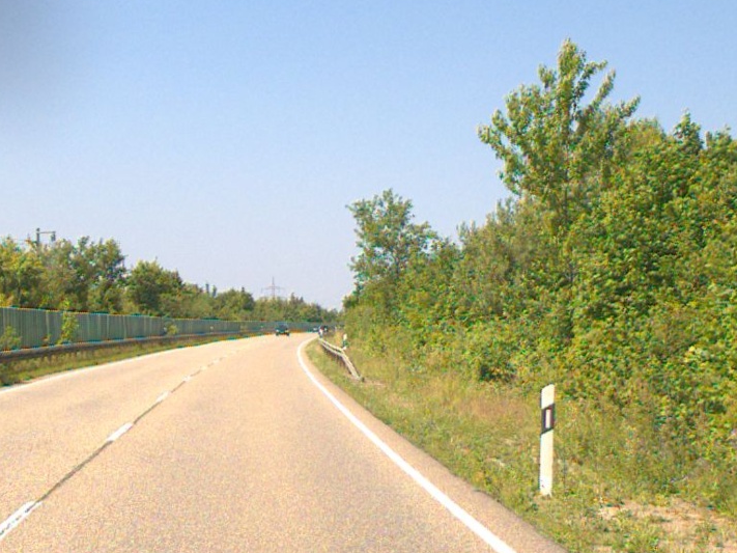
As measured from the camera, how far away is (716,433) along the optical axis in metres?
18.8

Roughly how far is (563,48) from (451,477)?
15729 millimetres

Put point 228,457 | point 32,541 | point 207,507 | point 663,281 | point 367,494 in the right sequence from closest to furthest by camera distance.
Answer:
1. point 32,541
2. point 207,507
3. point 367,494
4. point 228,457
5. point 663,281

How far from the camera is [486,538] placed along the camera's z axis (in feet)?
41.4

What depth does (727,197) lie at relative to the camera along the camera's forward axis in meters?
25.1

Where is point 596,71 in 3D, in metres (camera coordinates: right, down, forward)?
(4.32, -3.71, 32.20)

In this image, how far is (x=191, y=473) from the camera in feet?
57.6

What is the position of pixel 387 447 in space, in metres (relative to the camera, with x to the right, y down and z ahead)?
(0.25, 2.15, 22.06)

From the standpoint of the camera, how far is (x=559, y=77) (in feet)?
107

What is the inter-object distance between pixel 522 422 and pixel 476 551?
17.5m

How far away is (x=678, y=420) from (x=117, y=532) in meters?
8.76

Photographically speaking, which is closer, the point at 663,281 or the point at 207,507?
the point at 207,507

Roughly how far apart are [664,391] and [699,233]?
3.48 meters

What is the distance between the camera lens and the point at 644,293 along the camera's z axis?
84.0 feet

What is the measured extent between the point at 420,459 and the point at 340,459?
972mm

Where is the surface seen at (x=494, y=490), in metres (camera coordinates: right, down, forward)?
(1.26, 2.03, 16.74)

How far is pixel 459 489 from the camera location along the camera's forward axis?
1666cm

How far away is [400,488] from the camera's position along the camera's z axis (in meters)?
16.5

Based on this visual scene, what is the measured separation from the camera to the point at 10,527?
12359 mm

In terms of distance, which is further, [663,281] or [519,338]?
[519,338]

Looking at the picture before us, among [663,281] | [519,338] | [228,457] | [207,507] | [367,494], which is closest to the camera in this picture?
[207,507]

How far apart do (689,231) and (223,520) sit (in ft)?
38.4

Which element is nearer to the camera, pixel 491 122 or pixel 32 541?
pixel 32 541
